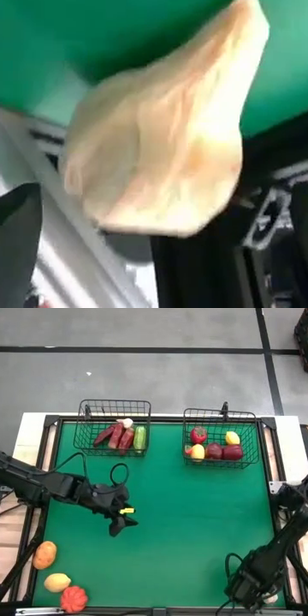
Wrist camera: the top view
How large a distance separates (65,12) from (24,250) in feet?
0.195

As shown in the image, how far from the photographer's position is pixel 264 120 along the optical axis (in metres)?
0.171

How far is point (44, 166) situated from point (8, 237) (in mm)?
48

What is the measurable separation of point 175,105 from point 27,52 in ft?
0.154

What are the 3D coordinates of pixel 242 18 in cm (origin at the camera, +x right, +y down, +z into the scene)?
(2.2, -3.3, 10.3)

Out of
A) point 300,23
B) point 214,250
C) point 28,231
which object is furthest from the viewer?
point 214,250

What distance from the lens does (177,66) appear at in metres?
0.105

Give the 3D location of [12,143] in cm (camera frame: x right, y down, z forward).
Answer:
(-4.3, -0.3, 12.4)

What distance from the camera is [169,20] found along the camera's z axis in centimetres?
11.2

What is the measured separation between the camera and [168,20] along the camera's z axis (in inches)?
4.40

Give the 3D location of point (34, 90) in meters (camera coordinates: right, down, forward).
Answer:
(-0.039, -0.021, 0.134)

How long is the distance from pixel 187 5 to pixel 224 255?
10.1 centimetres

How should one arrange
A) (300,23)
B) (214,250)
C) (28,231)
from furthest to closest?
1. (214,250)
2. (300,23)
3. (28,231)

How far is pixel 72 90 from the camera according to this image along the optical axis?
13.7cm

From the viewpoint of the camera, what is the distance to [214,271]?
0.167 m

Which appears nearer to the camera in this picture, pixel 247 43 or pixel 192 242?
pixel 247 43

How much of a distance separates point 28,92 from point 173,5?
0.186 feet

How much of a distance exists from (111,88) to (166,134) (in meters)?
0.022

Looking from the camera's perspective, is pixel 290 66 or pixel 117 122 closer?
pixel 117 122

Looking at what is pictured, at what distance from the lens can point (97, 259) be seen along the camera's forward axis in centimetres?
13.0

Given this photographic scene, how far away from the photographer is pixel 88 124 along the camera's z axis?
4.50 inches

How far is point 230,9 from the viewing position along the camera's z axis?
104 millimetres
